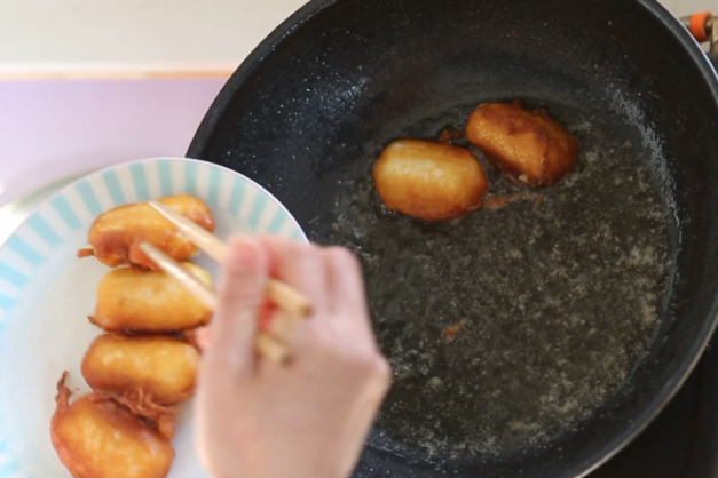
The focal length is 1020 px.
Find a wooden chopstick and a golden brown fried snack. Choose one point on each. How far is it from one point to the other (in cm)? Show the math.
Wooden chopstick: pixel (221, 254), depth ≈ 47.6 cm
Golden brown fried snack: pixel (144, 229), depth ≈ 62.4 cm
Offset in the image plane ≈ 8.1 cm
Depth offset = 62.4 - 47.6 = 14.8 cm
Straight-line distance = √(offset in the image plane² + depth offset²) = √(8.1² + 14.8²) = 16.9 cm
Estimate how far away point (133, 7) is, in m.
0.775
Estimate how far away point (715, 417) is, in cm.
61.6
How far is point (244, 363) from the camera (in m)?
0.427
